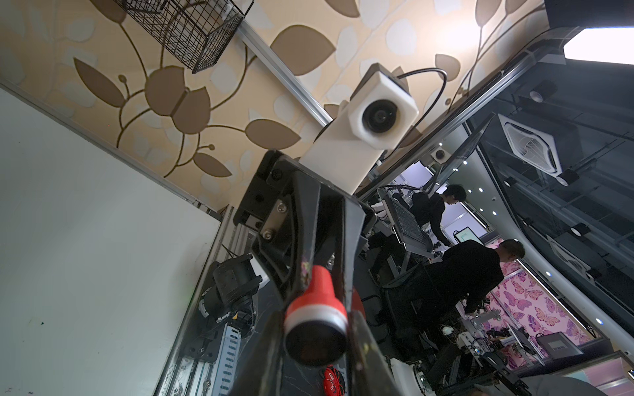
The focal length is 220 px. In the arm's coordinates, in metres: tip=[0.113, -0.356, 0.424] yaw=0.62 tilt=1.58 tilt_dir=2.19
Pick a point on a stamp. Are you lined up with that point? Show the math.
Stamp: pixel (317, 291)
Spot straight below the gripper: (316, 322)
Offset right in the picture ≈ -0.010 m
Offset up in the picture ≈ 0.003 m
Picture right, in the arm's axes = (cos(yaw), sin(yaw)) = (cos(0.62), sin(0.62)) = (0.814, 0.581)
Picture up, in the arm's axes = (-sin(yaw), cos(yaw)) = (-0.581, 0.814)
Move = offset right × picture right + offset up × picture up = -0.010 × (0.814, 0.581) + 0.003 × (-0.581, 0.814) = (-0.010, -0.003) m
Goal = tip + move = (0.113, -0.356) + (-0.010, -0.003) = (0.103, -0.359) m
Length of the move = √((-0.010)² + (-0.003)²) = 0.010 m
Lined up (within 0.02 m)? 0.010 < 0.02, so yes
